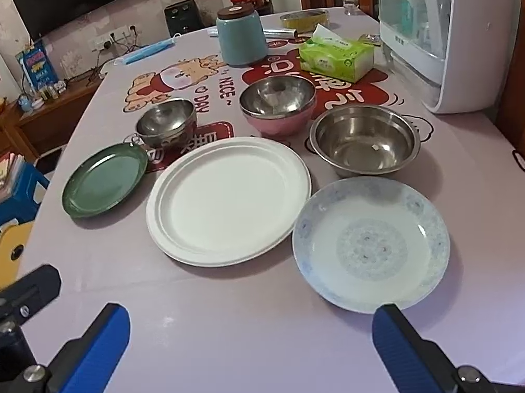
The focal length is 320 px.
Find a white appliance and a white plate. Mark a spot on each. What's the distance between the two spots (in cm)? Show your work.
White appliance: at (445, 2), depth ≈ 32.4 cm
White plate: at (230, 198), depth ≈ 44.4 cm
Gap in the image plane ≈ 42.5 cm
Depth gap = 44.4 - 32.4 = 12.0 cm
Distance = √(gap in the image plane² + depth gap²) = √(42.5² + 12.0²) = 44.2 cm
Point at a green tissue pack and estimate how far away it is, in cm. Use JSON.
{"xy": [326, 54], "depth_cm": 56.2}
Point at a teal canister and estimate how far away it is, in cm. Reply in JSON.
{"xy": [242, 40], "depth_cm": 64.5}
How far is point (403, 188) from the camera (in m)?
0.360
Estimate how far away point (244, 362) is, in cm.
30.1
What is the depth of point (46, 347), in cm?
34.4
